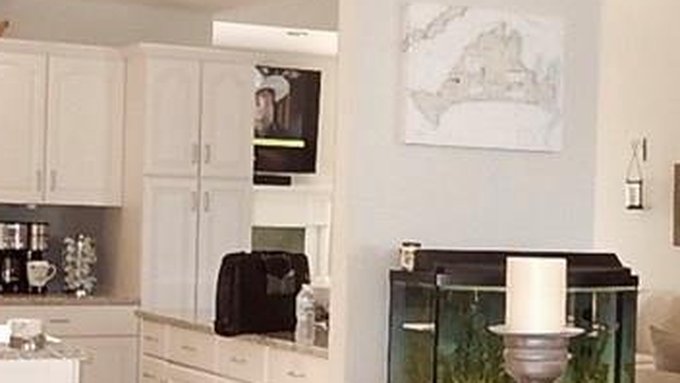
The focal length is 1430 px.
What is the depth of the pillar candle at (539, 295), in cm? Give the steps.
Opposite edges: (535, 256), (535, 335)
Real span ≈ 10.0 cm
Span in the image = 335 − 256 = 79 px
Distance = focal length × real span / span in the image = 1430 × 10.0 / 79 = 181.0 cm
